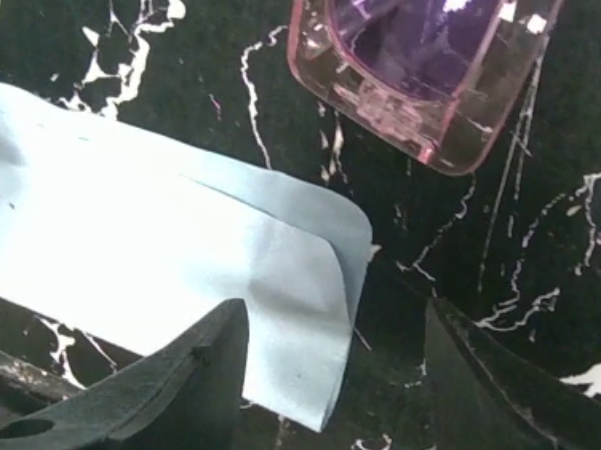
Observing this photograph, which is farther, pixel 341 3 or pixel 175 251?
pixel 175 251

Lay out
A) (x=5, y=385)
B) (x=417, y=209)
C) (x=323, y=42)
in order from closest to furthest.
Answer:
(x=323, y=42) → (x=417, y=209) → (x=5, y=385)

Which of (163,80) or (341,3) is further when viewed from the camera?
(163,80)

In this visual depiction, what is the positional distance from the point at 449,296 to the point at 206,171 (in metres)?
0.068

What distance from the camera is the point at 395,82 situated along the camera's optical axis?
0.114 meters

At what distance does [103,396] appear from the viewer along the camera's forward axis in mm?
89

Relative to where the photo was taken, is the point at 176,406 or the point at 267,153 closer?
the point at 176,406

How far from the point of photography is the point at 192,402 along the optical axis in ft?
0.311

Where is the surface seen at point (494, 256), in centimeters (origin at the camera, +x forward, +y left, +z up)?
(14.0, -4.4, -0.7)

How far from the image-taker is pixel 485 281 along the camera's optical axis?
0.143 meters

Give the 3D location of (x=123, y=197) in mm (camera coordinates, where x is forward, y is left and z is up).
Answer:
(177, 49, 8)

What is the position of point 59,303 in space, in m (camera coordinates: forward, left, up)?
(0.208, 0.078, -0.026)

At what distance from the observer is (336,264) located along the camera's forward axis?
15.8cm

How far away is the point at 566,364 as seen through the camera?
143mm

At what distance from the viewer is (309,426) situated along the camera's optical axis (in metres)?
0.187

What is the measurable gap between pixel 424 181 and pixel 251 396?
90mm

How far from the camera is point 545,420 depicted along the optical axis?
7.6 cm

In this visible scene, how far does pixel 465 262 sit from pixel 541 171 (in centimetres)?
2.8

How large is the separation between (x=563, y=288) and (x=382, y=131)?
5.6 cm

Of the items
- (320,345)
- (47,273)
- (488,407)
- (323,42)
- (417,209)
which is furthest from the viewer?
(47,273)

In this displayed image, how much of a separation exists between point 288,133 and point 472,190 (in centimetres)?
4.5

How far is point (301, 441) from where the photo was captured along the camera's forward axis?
19.1 cm

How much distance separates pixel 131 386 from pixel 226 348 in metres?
0.029
